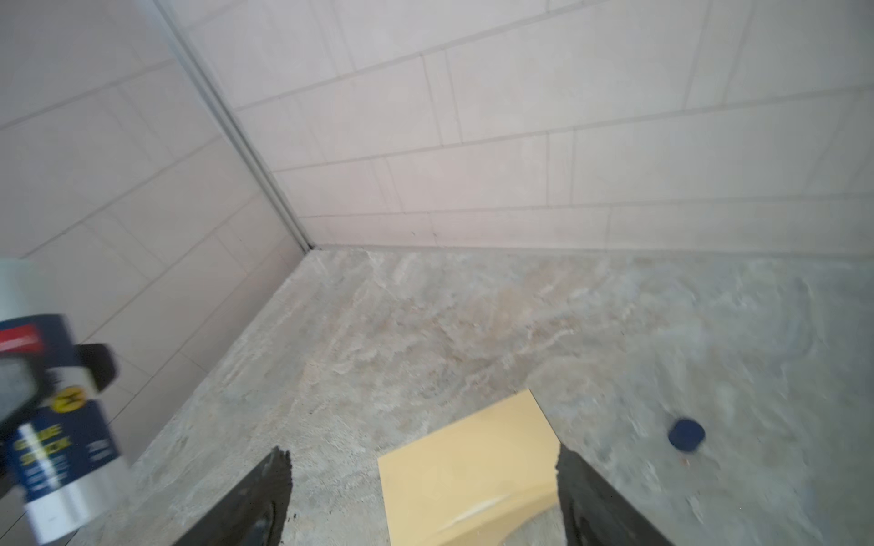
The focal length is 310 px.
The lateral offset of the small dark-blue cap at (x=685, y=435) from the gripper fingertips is 27.3 centimeters to the right.
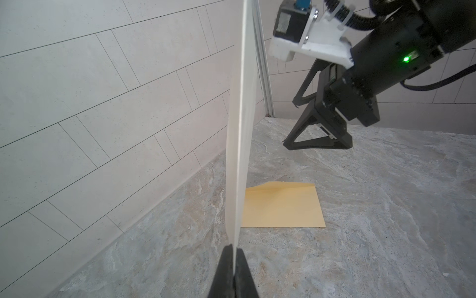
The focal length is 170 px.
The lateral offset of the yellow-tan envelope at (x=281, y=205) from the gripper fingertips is 13.3 centimeters to the right.
